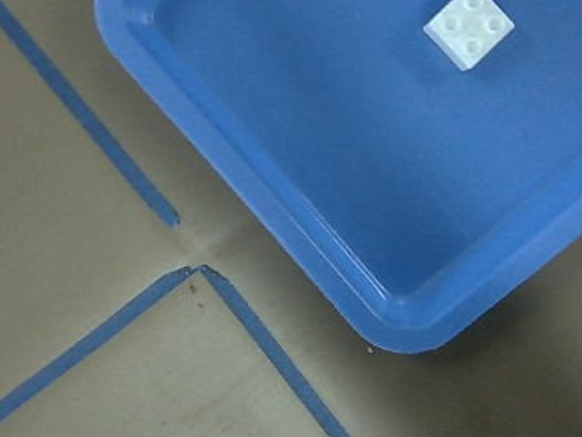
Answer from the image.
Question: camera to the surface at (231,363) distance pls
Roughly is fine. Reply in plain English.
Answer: Close to 45 cm.

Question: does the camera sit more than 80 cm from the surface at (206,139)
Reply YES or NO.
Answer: NO

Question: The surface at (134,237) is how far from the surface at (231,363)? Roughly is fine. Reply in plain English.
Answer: That's roughly 9 cm.

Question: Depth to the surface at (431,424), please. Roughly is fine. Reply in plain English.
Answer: Somewhere near 46 cm.

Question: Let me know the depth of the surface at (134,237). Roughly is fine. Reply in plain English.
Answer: Roughly 45 cm from the viewpoint.

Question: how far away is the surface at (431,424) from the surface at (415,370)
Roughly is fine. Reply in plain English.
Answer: The distance is about 3 cm.

